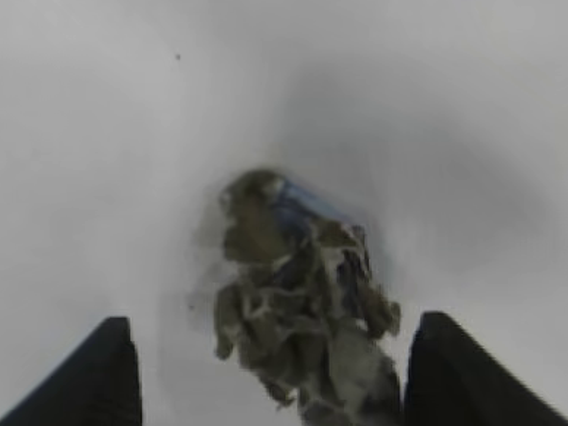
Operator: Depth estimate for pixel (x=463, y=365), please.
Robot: around 0.099 m
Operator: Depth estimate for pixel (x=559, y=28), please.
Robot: around 0.120 m
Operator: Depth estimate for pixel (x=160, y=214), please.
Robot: around 0.128 m
